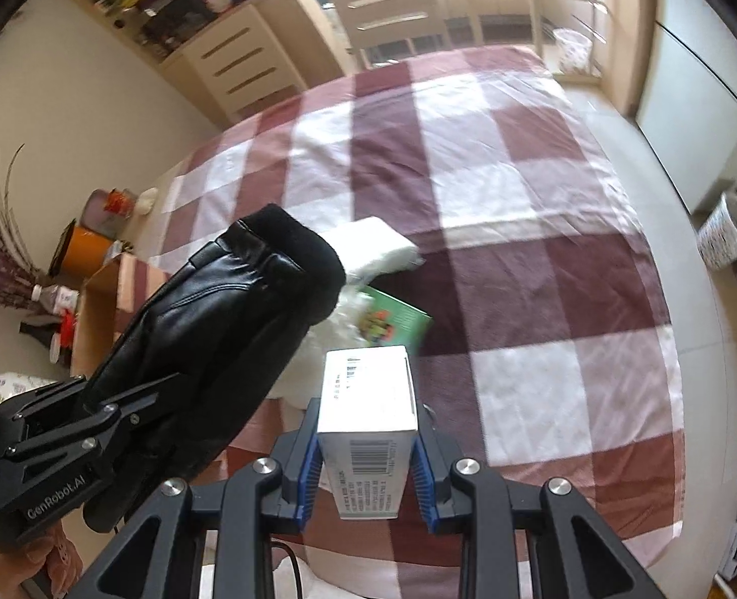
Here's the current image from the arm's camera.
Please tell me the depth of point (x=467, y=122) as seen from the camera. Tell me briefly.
Depth: 0.333 meters.

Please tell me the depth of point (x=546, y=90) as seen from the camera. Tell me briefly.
Depth: 0.307 meters.

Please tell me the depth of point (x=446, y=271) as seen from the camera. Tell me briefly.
Depth: 0.286 meters.

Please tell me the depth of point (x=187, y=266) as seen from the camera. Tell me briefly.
Depth: 0.156 meters.

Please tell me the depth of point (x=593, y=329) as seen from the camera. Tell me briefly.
Depth: 0.219 meters.

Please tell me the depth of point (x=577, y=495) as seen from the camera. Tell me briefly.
Depth: 0.054 meters.

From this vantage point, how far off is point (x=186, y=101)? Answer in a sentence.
That's 0.946 meters.

